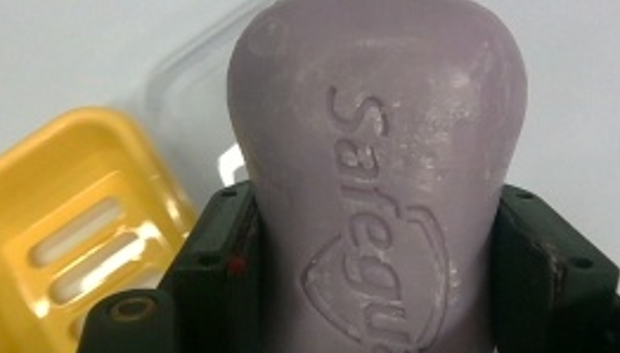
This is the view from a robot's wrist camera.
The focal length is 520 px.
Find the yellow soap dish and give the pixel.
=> (29, 247)
